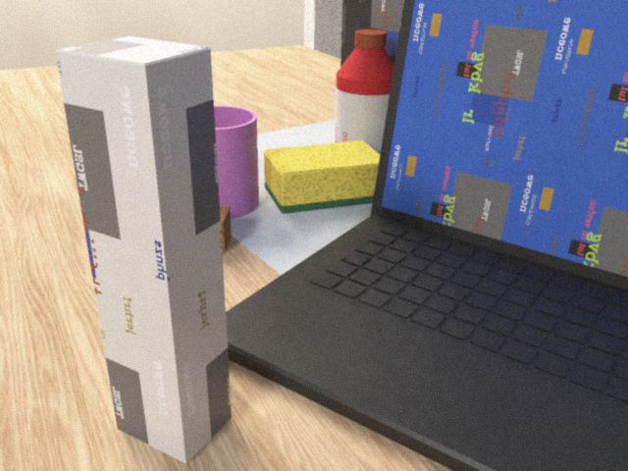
The sponge located at <321, 176> has a depth from the camera of 54.8 cm.
In the depth comparison of point <466, 167> and point <134, 22>, the closer one is point <466, 167>.
Looking through the camera, point <130, 353> is about 29.0 cm away.
Going straight from the bottle located at <364, 90> to the sponge located at <321, 176> covers 11.3 cm.
Relative to the camera, point <302, 116> sits at a depth of 82.1 cm.
distance from point <82, 174> to the box located at <152, 233> is roughly 3.9 cm
